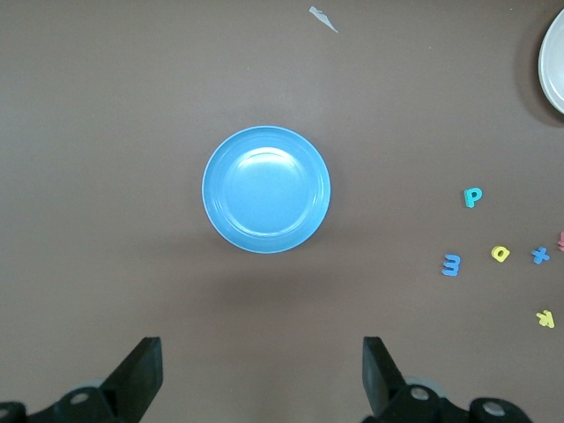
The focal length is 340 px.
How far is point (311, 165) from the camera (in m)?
0.54
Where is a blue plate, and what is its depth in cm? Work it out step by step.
Pixel: (265, 185)
Edge pixels: (202, 189), (330, 189)
Apparent span = 330 − 202 = 128 px
Physical span ≈ 19.7 cm
Depth = focal length × physical span ÷ apparent span = 340 × 19.7 ÷ 128 = 52.3 cm
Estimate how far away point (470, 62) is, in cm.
53.4
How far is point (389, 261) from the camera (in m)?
0.58
